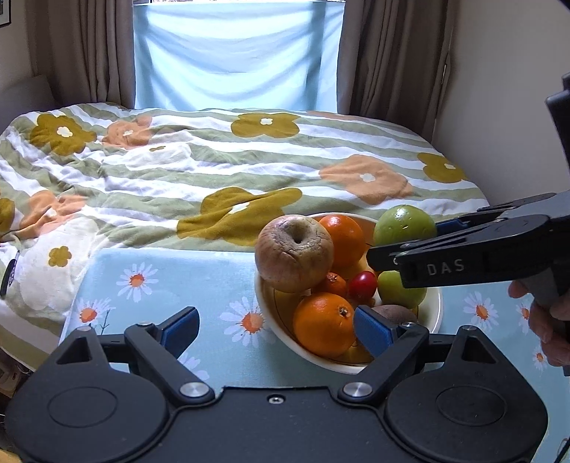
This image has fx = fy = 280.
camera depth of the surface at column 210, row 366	8.8in
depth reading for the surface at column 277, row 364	9.1in
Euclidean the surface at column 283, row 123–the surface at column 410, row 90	30.1in
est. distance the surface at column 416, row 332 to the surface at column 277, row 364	6.8in
